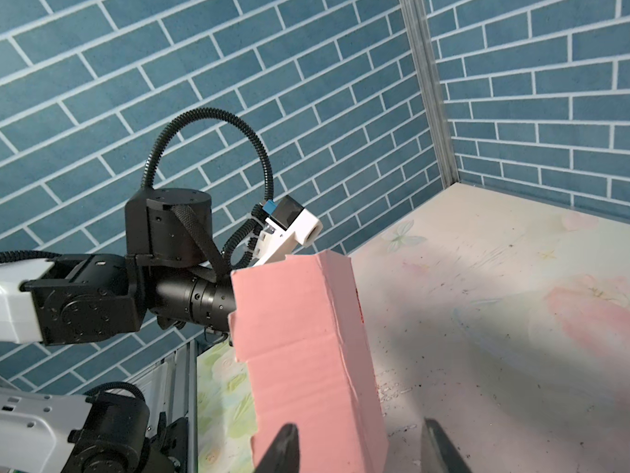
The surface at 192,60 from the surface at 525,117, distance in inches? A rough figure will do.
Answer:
Straight line: 24 inches.
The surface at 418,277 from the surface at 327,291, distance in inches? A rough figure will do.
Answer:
Straight line: 18 inches.
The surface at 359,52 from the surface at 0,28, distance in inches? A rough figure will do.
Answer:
Straight line: 22 inches.
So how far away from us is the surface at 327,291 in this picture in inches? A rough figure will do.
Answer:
About 5 inches from the camera.
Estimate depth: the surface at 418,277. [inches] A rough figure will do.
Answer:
Approximately 22 inches.
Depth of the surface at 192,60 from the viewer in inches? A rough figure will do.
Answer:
23 inches, roughly.
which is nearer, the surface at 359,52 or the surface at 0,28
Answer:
I'd say the surface at 0,28.
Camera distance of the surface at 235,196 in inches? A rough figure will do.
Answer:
27 inches or so.
